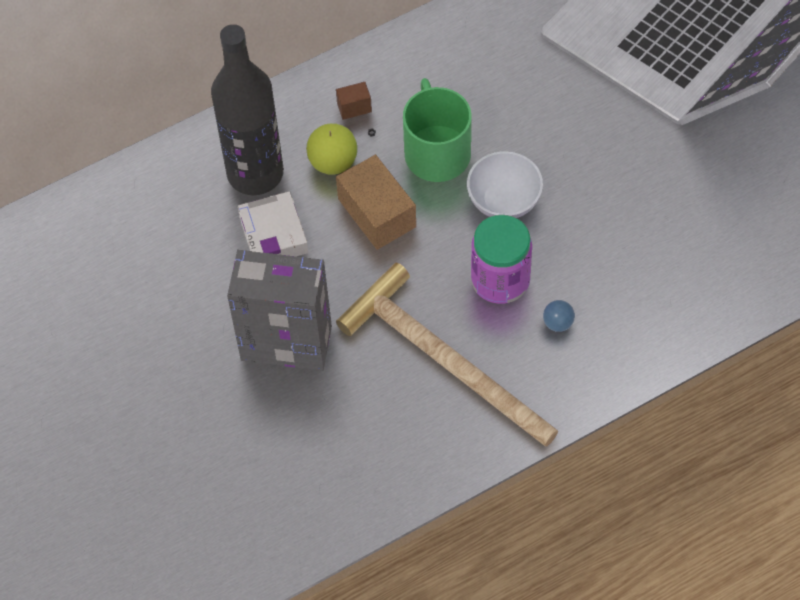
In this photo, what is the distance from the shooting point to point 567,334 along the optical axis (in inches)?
99.08

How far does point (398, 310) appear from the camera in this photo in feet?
8.240

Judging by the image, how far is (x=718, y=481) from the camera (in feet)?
11.227

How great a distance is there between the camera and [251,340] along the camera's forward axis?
245.6 centimetres

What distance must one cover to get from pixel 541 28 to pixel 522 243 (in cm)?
40.6

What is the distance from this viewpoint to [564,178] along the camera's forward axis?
8.620 ft

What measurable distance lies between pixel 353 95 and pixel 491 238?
1.058 ft

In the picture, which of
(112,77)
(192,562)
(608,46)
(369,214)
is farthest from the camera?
(112,77)

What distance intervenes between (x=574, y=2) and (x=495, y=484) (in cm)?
72.0

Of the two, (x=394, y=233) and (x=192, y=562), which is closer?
(x=192, y=562)

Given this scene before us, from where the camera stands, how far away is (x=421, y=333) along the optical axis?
98.19 inches

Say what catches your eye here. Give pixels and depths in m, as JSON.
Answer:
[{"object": "jar", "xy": [501, 259], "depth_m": 2.450}, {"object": "ball", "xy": [558, 315], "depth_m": 2.487}]

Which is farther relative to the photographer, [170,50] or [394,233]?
[170,50]

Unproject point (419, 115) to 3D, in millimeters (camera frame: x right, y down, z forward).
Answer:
(26, -242, 2632)

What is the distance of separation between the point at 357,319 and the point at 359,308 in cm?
1.4

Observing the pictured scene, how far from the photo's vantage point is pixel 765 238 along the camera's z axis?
2576 millimetres

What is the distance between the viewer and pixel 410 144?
258.2 centimetres

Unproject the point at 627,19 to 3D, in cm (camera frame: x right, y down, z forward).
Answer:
(30.9, -38.1, 273.3)
